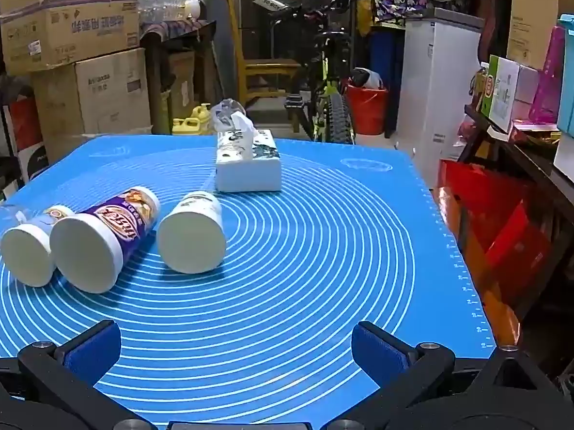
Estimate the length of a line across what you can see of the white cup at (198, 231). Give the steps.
True size ≈ 6.6 cm
Opposite edges: (156, 237), (223, 229)
Size in the image = √((223 - 156)² + (237 - 229)²) = 67 px
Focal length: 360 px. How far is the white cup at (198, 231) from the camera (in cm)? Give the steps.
Distance = focal length × true size / size in the image = 360 × 6.6 / 67 = 35.5 cm
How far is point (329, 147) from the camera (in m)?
0.665
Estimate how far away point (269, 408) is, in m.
0.236
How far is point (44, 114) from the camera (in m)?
1.112
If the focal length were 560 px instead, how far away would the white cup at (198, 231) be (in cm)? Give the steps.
Distance = focal length × true size / size in the image = 560 × 6.6 / 67 = 55.2 cm
